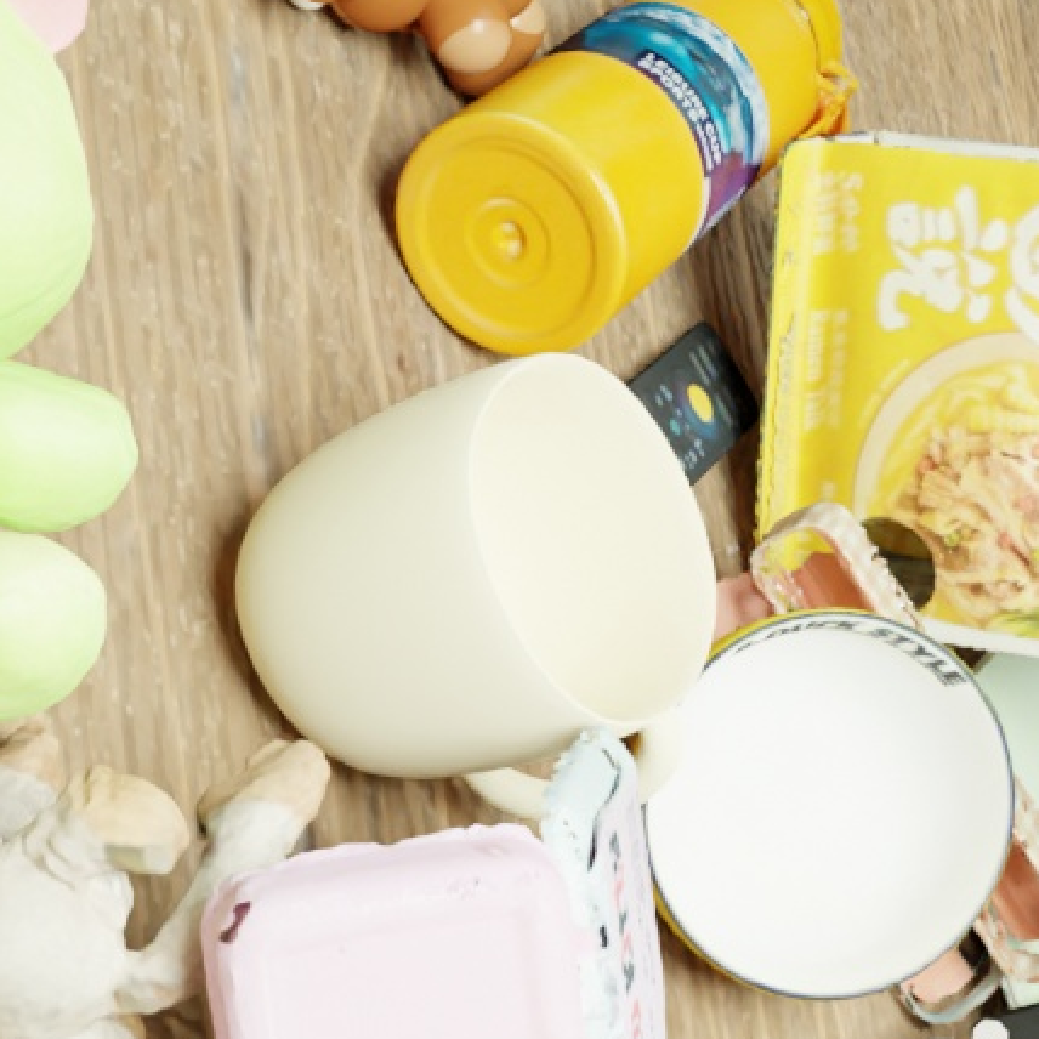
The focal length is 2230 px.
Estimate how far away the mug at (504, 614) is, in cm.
57.5
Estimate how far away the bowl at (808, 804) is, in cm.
68.4
